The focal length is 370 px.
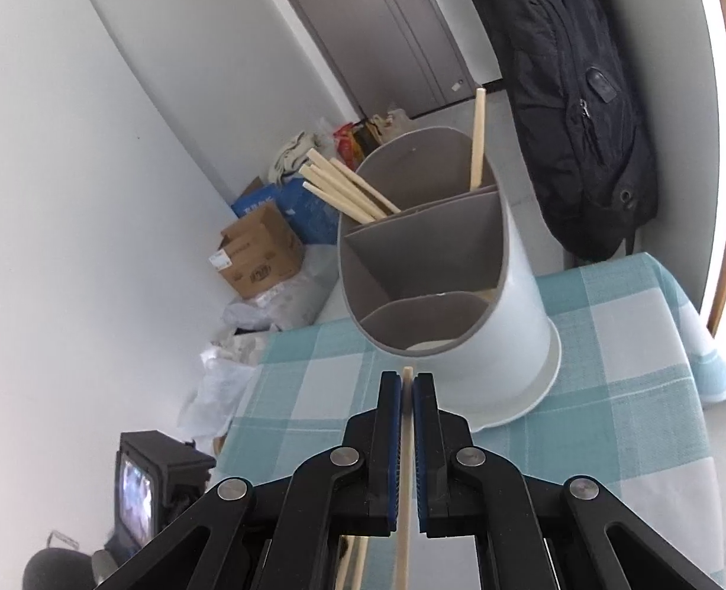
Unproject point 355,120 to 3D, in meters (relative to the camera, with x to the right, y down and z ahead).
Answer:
(-0.077, -1.242, 2.401)

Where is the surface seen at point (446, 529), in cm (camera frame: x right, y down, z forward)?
(1.6, 5.0, 6.4)

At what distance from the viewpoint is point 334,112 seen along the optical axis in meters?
2.265

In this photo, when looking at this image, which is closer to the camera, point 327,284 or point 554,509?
point 554,509

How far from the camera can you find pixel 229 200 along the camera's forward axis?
142.1 centimetres

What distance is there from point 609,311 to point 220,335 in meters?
1.236

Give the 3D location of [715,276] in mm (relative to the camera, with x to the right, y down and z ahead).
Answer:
(343, -18, 233)

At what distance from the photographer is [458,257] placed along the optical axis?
21.5cm

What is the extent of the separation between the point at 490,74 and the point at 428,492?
98.09 inches

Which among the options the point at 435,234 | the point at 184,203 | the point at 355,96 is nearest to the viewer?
the point at 435,234

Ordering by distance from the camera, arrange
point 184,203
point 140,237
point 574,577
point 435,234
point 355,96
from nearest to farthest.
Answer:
point 574,577, point 435,234, point 140,237, point 184,203, point 355,96

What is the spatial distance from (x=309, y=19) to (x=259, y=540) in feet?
8.789

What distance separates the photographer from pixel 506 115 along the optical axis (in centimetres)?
162.4

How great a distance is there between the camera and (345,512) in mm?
66

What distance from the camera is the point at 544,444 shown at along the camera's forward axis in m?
0.206

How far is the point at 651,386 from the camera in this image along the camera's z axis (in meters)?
0.183

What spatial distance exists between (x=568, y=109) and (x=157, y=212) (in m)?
1.221

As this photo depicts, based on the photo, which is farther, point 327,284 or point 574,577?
point 327,284

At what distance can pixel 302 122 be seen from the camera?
1.942 m

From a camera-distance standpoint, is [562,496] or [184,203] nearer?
[562,496]

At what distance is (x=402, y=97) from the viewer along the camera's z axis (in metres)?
2.244

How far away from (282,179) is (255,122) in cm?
41.2

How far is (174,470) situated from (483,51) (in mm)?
2470
